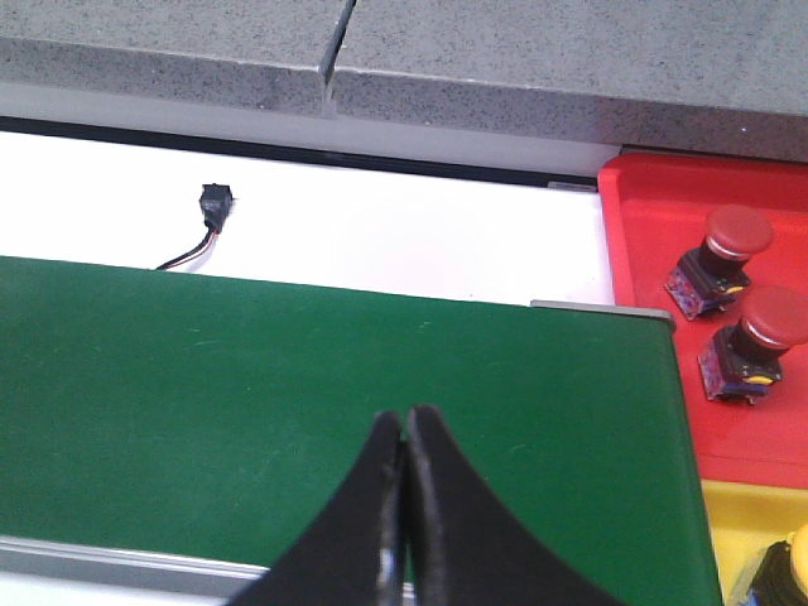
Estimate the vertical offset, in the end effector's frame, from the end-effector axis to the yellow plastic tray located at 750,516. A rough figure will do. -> down 16 cm
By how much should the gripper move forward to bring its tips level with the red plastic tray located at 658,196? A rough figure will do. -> 38 cm
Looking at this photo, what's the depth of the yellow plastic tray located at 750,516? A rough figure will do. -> 33 cm
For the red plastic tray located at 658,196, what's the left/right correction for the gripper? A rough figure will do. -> right 19 cm
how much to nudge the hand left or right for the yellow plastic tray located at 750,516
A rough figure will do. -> right 18 cm
